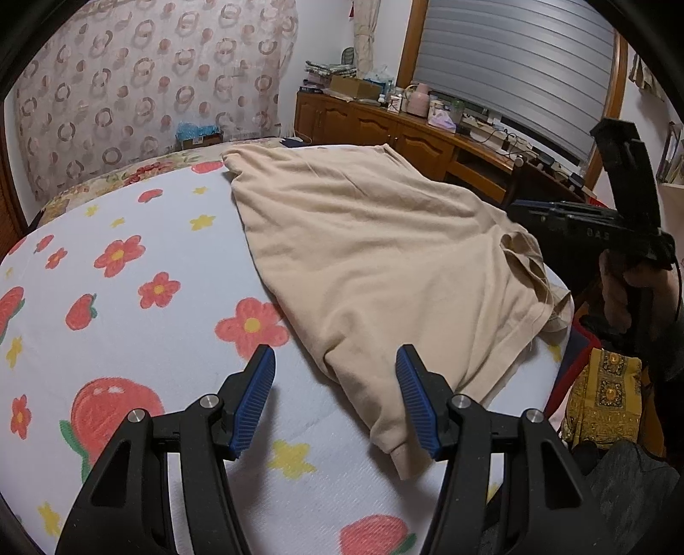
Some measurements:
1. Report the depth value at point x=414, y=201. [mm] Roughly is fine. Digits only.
252
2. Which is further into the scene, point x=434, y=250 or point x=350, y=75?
point x=350, y=75
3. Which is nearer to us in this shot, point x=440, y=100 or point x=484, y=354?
point x=484, y=354
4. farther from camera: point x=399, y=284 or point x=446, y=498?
point x=399, y=284
